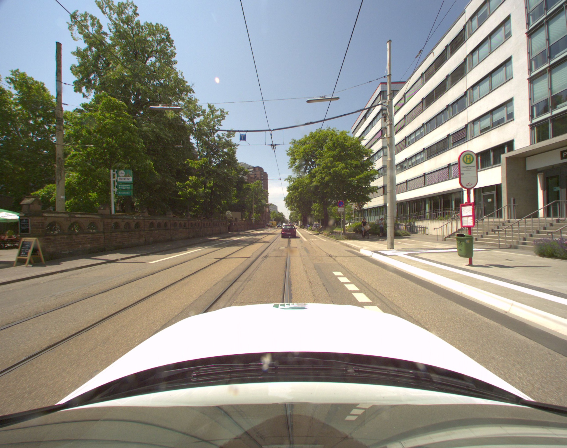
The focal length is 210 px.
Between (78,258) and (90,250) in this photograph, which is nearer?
(78,258)

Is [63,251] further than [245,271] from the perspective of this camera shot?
Yes

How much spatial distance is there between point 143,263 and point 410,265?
34.2 ft

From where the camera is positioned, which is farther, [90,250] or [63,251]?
[90,250]

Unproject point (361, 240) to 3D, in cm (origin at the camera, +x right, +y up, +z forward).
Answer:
(589, -141, 1694)

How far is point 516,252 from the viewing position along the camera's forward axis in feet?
27.9

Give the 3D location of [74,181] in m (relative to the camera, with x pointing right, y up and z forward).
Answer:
(-13.64, 2.61, 13.62)

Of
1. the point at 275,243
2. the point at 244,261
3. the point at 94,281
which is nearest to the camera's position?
the point at 94,281

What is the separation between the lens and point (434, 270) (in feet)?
19.9

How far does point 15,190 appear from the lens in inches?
976

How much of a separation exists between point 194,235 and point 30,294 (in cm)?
2004

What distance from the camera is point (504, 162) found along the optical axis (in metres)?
14.0

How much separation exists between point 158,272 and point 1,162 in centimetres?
3416

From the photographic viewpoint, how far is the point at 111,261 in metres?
10.1

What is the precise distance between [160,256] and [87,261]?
2.90 metres

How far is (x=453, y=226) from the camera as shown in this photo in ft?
53.9

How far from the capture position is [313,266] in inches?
294

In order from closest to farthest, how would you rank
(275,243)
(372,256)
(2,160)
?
(372,256) < (275,243) < (2,160)

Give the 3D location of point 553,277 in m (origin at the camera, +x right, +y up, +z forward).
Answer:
(6.24, -1.27, 4.96)

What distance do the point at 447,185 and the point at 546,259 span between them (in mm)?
18483

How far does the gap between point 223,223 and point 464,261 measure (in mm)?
33460

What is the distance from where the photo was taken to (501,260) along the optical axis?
275 inches

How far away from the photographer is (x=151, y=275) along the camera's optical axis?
672 centimetres
